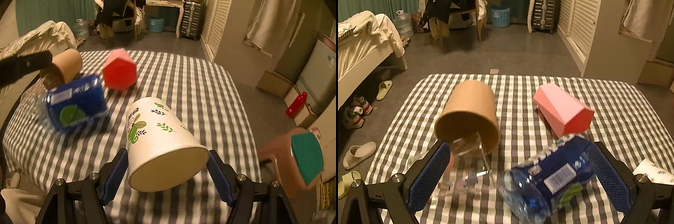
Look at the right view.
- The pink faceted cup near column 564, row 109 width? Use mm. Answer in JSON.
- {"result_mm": 60}
